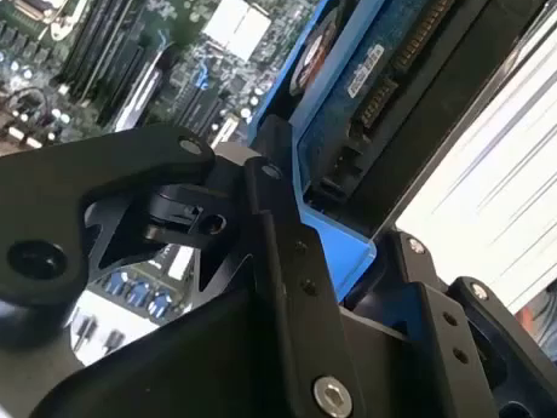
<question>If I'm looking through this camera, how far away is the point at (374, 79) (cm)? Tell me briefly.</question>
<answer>The depth of the point at (374, 79) is 11.7 cm.</answer>
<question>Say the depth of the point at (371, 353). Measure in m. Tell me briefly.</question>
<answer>In this image, the depth of the point at (371, 353) is roughly 0.086 m.</answer>
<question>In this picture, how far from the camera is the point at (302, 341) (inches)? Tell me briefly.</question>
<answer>The point at (302, 341) lies at roughly 2.8 in from the camera.</answer>
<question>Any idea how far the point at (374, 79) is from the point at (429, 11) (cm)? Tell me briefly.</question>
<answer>Between the point at (374, 79) and the point at (429, 11), the distance is 2.0 cm.</answer>
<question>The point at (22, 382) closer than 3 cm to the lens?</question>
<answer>No.</answer>
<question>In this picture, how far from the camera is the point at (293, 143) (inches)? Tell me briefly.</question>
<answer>From where the picture was taken, the point at (293, 143) is about 5.6 in away.</answer>
